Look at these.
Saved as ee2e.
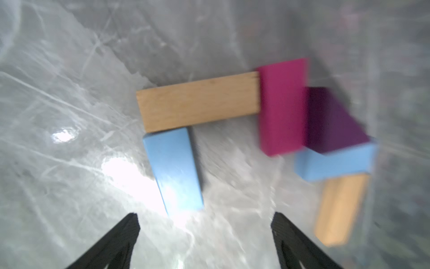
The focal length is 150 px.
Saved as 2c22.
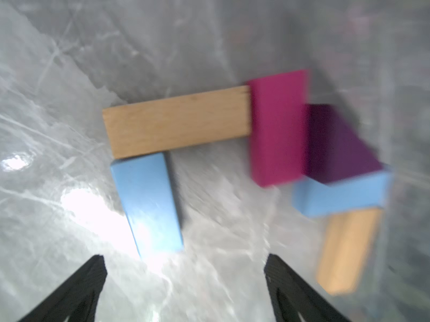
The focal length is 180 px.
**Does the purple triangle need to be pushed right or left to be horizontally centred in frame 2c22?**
left

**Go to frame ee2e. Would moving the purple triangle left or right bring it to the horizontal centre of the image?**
left

